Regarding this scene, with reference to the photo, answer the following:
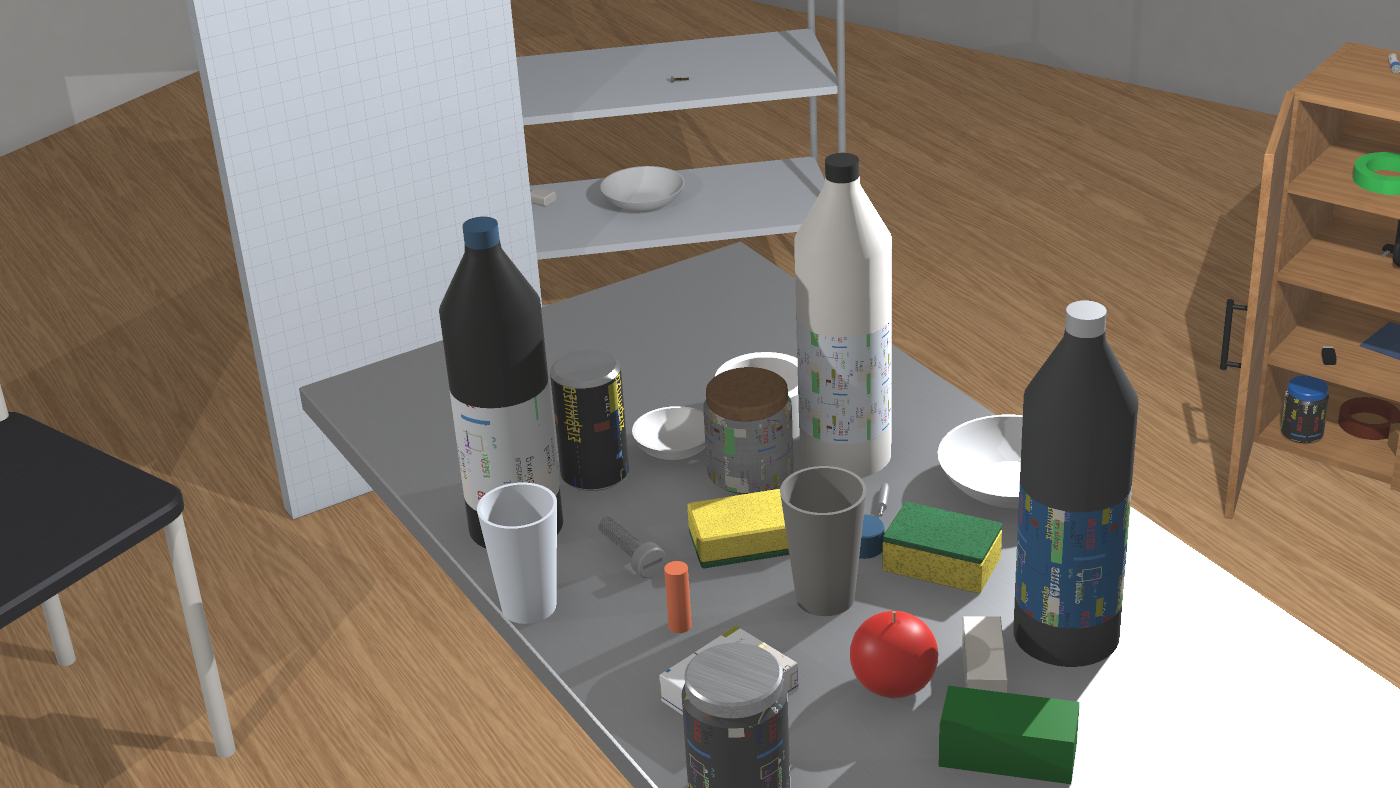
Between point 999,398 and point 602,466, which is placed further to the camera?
point 999,398

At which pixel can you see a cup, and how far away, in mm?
[522, 548], 1647 mm

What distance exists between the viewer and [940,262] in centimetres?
412.9

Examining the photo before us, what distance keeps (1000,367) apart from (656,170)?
0.767m

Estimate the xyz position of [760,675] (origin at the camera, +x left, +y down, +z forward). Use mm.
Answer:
(-44, 205, 1436)

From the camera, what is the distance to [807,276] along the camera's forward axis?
1.766 metres

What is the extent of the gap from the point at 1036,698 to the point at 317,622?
188.9 cm

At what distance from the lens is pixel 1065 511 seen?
1.536 metres

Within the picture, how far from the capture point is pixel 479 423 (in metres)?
1.719

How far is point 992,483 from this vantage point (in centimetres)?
183.8

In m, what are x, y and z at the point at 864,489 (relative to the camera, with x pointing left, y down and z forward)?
(-0.138, 0.080, 1.647)

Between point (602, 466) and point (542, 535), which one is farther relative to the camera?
point (602, 466)

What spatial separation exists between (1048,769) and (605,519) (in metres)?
0.487

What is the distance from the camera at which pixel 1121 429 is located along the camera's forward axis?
1.503 m

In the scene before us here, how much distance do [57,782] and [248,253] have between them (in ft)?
2.856

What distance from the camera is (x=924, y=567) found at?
1.713 meters

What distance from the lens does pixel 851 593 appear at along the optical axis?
1687mm

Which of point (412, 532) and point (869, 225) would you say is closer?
point (869, 225)
